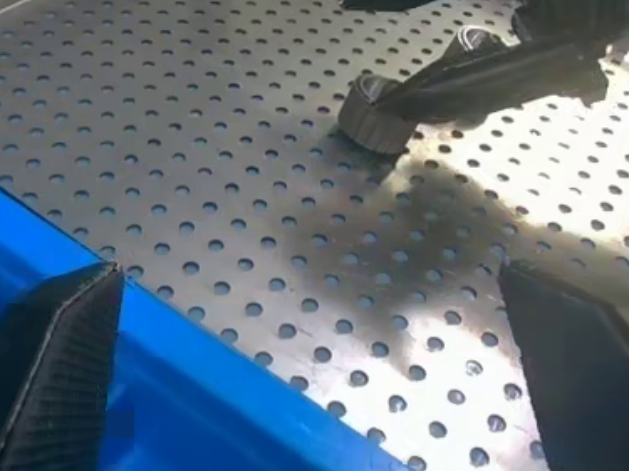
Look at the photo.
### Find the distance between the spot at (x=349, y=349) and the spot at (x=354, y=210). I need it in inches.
Measured point to point, the spot at (x=349, y=349) and the spot at (x=354, y=210) are 2.8 in apart.

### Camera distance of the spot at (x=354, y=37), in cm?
The spot at (x=354, y=37) is at a depth of 38.4 cm.

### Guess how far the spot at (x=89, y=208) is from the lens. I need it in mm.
The estimated depth of the spot at (x=89, y=208) from the camera is 263 mm.

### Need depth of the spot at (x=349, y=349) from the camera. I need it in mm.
The distance between the lens and the spot at (x=349, y=349) is 237 mm.

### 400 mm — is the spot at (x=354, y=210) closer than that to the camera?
Yes

